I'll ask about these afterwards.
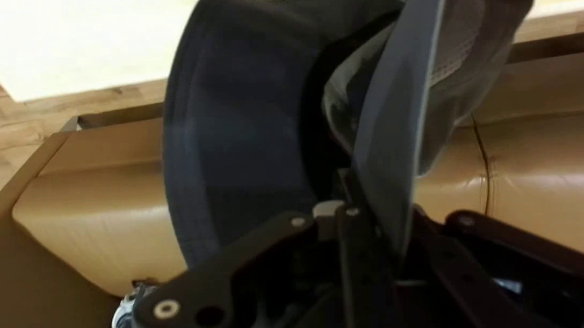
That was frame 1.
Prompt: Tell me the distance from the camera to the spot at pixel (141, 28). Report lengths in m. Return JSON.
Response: {"estimate_m": 0.590}

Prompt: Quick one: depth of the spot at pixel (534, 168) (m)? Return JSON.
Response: {"estimate_m": 0.661}

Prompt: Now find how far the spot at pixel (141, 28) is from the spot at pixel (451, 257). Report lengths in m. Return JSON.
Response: {"estimate_m": 0.605}

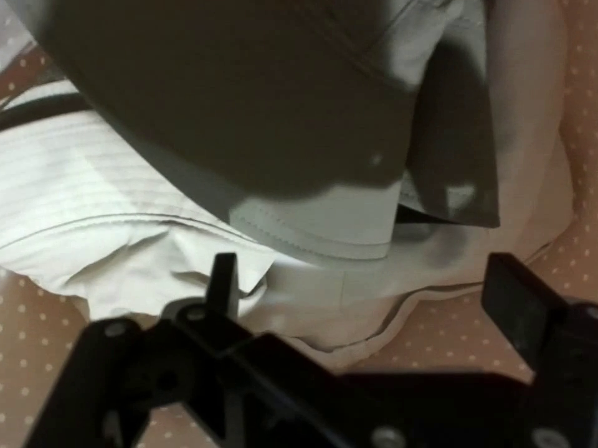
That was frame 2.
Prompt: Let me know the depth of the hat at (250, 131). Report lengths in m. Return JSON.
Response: {"estimate_m": 0.187}

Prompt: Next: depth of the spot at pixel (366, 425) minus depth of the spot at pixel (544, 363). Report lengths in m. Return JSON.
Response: {"estimate_m": -0.021}

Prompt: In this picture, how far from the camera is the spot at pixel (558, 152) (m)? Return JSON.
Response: {"estimate_m": 0.290}

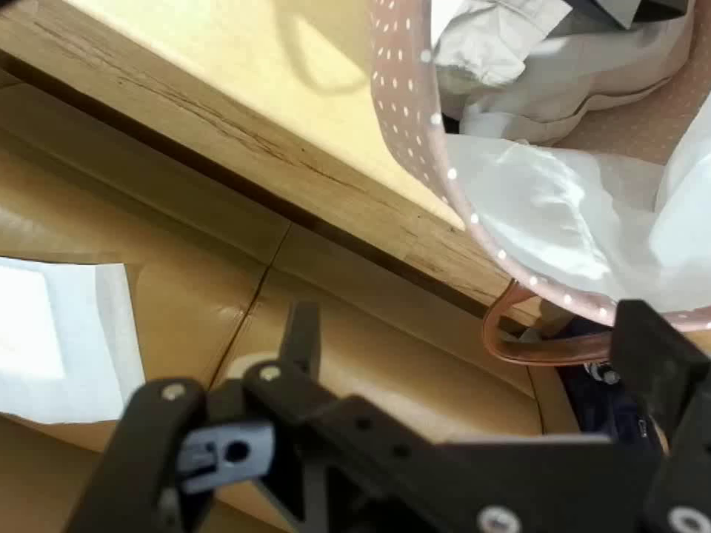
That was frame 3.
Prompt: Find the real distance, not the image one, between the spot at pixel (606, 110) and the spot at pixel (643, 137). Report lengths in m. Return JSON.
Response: {"estimate_m": 0.059}

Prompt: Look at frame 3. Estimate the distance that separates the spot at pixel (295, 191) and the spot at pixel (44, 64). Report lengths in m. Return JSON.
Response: {"estimate_m": 0.527}

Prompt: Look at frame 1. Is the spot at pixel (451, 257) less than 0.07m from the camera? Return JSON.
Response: {"estimate": false}

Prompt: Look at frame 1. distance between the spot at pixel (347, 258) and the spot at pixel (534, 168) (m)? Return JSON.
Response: {"estimate_m": 0.685}

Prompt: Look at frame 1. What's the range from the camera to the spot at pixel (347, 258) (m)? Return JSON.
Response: {"estimate_m": 0.097}

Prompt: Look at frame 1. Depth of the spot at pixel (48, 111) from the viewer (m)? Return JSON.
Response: {"estimate_m": 1.298}

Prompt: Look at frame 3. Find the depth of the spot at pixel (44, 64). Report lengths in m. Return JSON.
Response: {"estimate_m": 1.048}

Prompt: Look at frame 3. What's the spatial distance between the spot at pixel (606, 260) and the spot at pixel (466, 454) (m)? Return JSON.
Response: {"estimate_m": 0.335}

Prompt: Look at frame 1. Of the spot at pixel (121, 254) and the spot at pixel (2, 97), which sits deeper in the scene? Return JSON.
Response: {"estimate": "spot at pixel (2, 97)"}

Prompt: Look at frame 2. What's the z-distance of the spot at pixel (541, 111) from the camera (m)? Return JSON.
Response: {"estimate_m": 0.243}

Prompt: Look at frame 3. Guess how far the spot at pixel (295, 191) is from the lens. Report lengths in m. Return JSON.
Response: {"estimate_m": 1.127}

